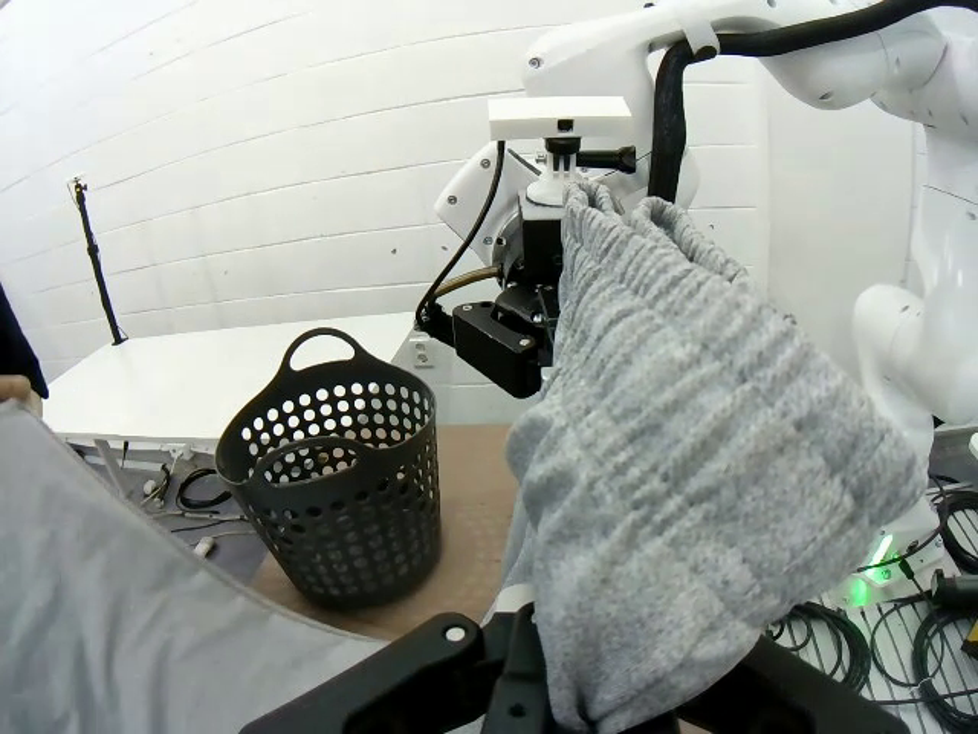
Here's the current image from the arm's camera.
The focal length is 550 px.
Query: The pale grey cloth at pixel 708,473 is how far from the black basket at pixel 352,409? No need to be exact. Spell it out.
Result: sixty-three centimetres
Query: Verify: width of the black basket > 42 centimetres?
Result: no
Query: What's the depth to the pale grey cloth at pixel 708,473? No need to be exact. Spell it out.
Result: eight centimetres
